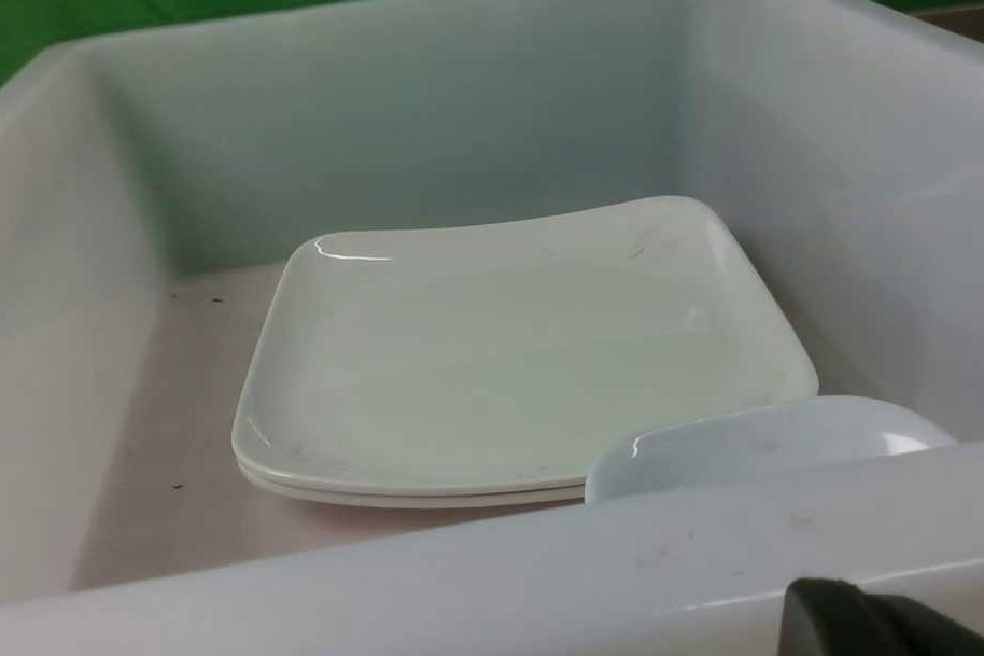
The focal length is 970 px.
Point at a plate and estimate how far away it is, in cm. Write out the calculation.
Pixel: (511, 344)
Opposite edges: (243, 389), (791, 328)
Span in the image = sqrt((791 - 243)**2 + (389 - 328)**2) = 551 px
Real span ~ 24.6 cm
Distance = focal length * real span / span in the image = 970 * 24.6 / 551 = 43.3 cm
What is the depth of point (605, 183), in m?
0.601
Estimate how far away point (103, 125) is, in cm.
52.1
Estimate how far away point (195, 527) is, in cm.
39.1
